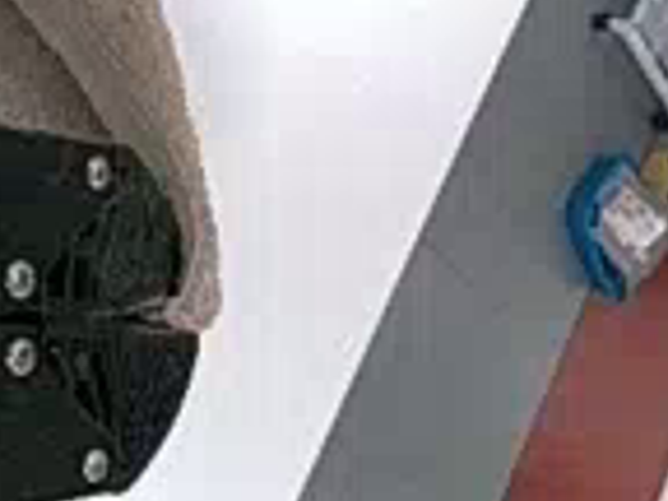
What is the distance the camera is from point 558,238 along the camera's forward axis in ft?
7.292

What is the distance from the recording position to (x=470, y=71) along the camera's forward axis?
666 mm

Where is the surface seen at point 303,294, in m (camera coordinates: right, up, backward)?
(-0.015, -0.026, -0.595)

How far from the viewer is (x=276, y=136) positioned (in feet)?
1.847

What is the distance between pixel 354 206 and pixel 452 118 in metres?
0.101

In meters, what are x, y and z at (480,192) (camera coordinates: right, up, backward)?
(0.292, 0.115, -1.994)

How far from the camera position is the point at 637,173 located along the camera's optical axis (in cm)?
239.3

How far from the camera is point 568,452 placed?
7.964 feet

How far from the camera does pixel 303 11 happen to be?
563 millimetres

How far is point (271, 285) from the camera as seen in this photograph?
0.577 m

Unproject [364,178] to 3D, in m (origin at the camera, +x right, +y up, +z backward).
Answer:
(0.020, 0.043, -0.614)

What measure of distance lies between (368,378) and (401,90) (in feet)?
4.199

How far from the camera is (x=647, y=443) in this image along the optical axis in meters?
2.737

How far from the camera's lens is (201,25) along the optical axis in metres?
0.520

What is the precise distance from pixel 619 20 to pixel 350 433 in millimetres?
1056

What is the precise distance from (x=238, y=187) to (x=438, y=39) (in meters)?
0.175

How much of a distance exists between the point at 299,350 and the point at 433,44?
207mm
